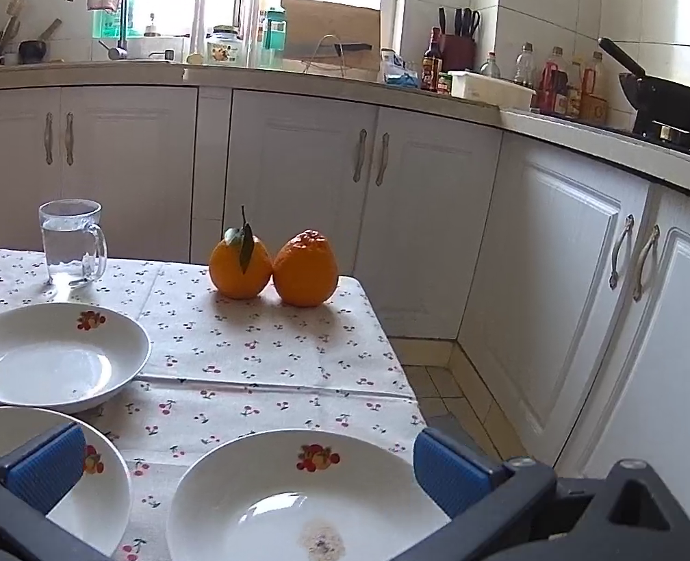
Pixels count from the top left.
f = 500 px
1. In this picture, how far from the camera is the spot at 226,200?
1327 millimetres
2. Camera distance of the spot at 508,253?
1347 millimetres
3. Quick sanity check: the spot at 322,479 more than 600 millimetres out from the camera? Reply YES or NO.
NO
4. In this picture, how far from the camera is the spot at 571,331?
1035 millimetres
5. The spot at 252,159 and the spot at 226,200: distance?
131 millimetres
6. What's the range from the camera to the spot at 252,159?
1299 millimetres
